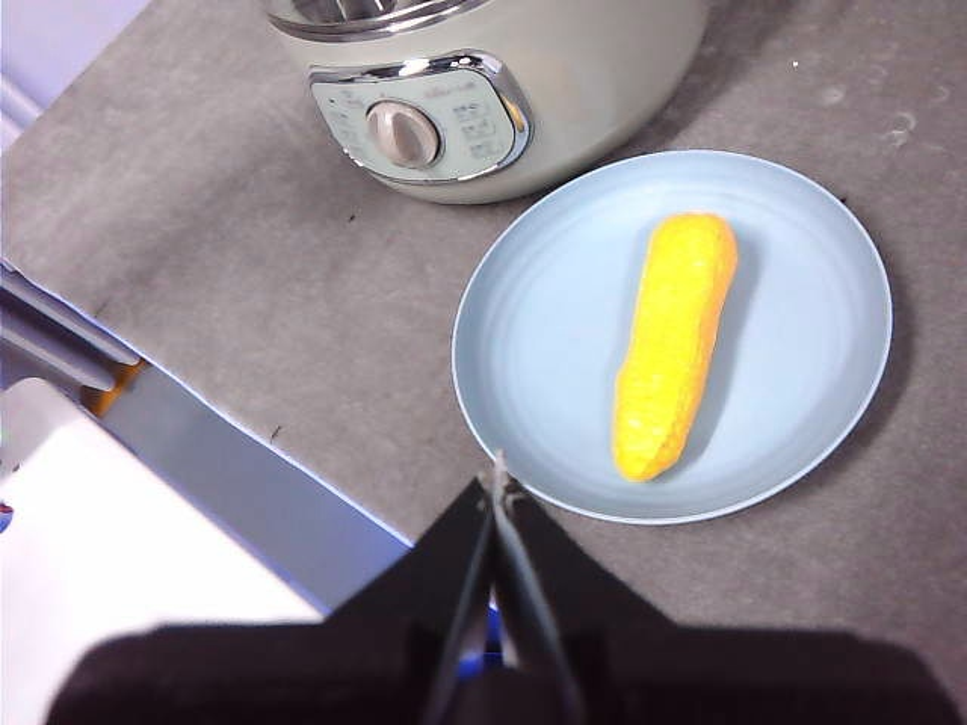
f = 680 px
If the camera wanted to lean toward the corn, which way would it lean, right or left? Format: JSON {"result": "right"}
If this photo were rotated 180 degrees, would the corn end up right of centre? Format: JSON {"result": "no"}
